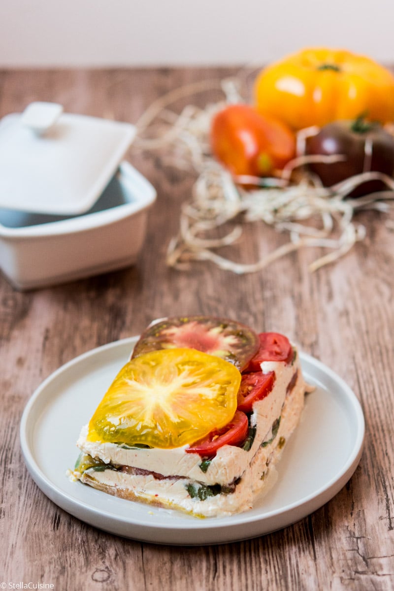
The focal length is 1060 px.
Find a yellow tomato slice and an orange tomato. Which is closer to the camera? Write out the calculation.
Yellow tomato slice: pixel (166, 400), depth ≈ 60.6 cm
Orange tomato: pixel (250, 141), depth ≈ 97.7 cm
Compare the depths: 60.6 < 97.7
Closer: yellow tomato slice
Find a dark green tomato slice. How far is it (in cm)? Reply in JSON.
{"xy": [202, 337], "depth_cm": 66.4}
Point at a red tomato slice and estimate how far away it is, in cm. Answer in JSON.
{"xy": [222, 437], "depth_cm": 59.4}
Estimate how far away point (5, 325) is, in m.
0.806
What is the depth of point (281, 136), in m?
0.995
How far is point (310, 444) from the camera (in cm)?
65.2
